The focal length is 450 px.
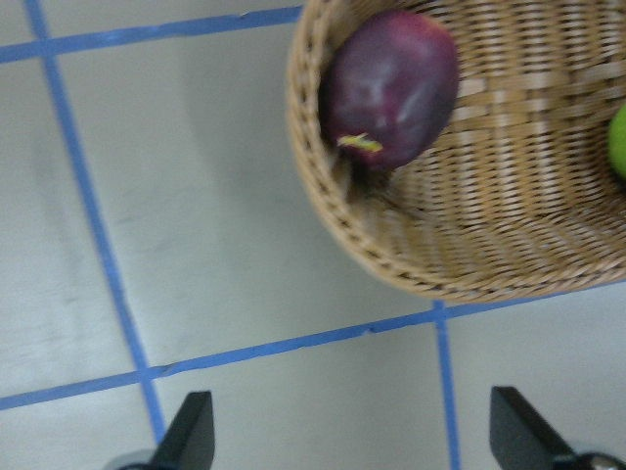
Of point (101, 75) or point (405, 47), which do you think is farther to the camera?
point (101, 75)

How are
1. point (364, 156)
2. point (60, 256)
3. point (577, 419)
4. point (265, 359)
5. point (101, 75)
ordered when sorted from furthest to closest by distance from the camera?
point (577, 419)
point (265, 359)
point (60, 256)
point (101, 75)
point (364, 156)

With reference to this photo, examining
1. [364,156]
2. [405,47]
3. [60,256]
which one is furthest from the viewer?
[60,256]

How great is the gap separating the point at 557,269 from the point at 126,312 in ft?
0.991

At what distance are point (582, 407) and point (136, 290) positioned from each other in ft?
1.296

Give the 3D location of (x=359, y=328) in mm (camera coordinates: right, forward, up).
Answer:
(32, 358, -76)

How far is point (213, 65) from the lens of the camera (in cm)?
30.0

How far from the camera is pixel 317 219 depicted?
33.3 cm

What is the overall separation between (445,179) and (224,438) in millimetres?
266

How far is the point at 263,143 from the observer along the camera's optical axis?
0.315 meters

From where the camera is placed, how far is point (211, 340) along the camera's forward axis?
34.3 cm

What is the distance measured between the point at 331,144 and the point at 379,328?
0.162 m

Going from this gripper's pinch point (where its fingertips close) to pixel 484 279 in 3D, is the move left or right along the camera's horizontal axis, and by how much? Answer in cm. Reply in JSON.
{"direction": "right", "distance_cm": 9.7}

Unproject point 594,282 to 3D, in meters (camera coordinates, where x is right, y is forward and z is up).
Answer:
(0.185, 0.302, -0.034)

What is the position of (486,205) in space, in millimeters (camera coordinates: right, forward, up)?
(127, 342, 20)

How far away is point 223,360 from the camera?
34.7 cm

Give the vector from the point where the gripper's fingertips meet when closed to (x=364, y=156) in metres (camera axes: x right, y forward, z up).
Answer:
(0.016, 0.110, 0.105)

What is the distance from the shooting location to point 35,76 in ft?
0.941

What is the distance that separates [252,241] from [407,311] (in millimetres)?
135

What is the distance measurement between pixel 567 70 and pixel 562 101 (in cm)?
2.1

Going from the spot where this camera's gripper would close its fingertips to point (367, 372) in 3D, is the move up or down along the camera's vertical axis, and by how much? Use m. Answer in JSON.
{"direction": "down", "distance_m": 0.054}

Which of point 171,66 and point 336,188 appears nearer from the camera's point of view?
point 336,188

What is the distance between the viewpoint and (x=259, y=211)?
1.070ft

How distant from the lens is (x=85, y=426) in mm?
344

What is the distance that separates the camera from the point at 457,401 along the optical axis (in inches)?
15.18

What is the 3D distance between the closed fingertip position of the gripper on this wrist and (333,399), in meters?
0.223
